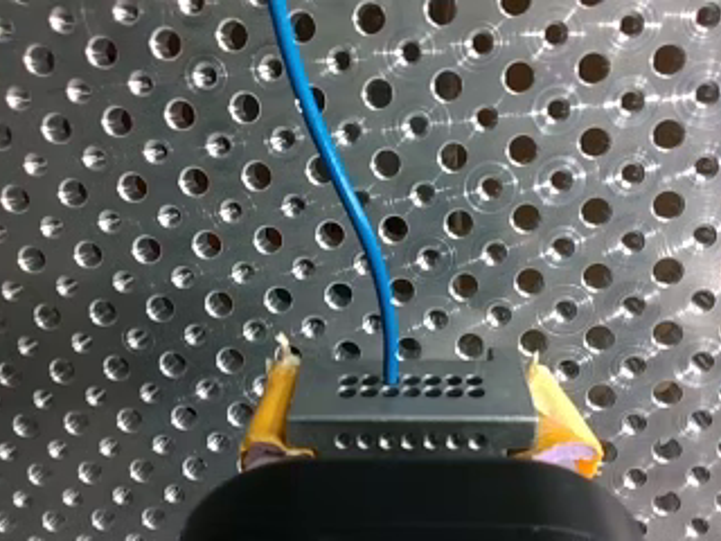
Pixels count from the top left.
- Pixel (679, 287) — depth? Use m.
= 0.200
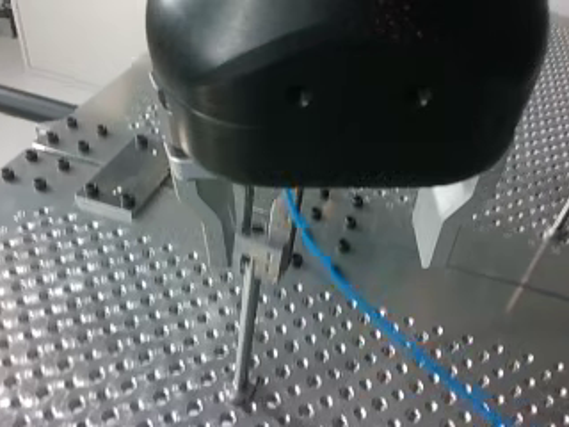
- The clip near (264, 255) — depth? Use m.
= 0.233
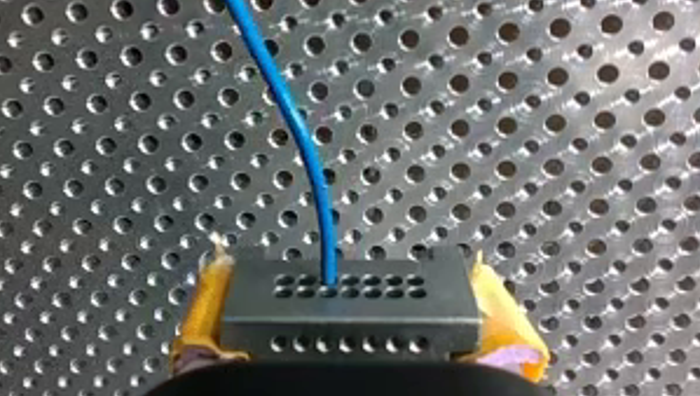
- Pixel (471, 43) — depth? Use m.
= 0.291
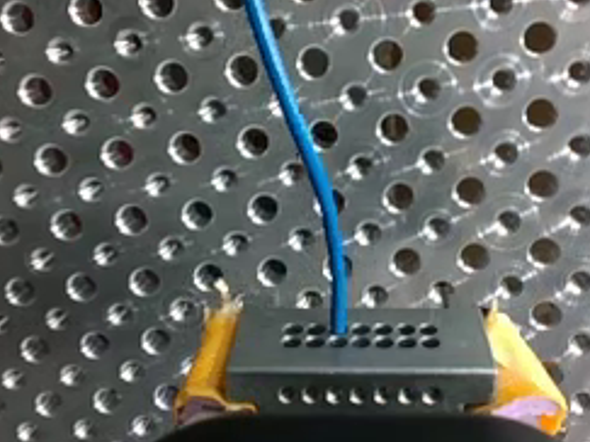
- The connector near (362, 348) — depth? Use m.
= 0.115
